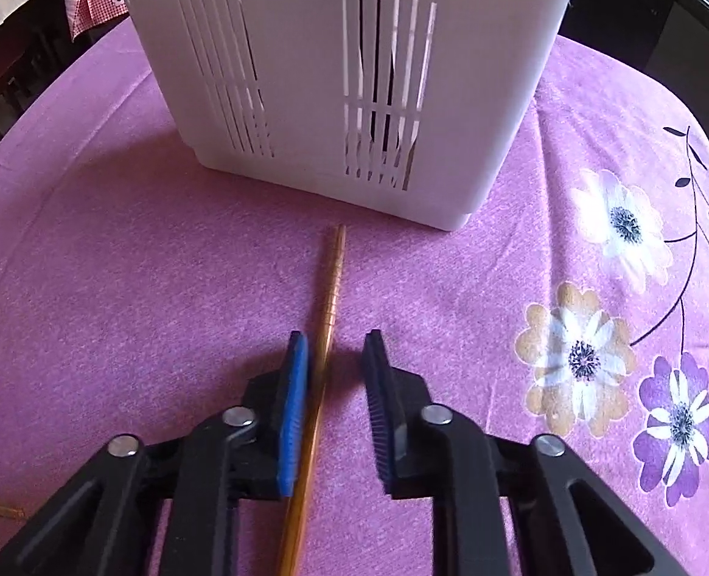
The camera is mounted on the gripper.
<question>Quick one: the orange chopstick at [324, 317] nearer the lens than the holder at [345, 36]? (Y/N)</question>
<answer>N</answer>
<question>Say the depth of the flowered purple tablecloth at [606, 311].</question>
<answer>That's 14.0 cm.</answer>
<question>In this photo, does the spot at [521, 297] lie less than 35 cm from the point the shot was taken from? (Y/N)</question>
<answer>Y</answer>
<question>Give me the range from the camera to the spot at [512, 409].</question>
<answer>The depth is 12.3 cm.</answer>
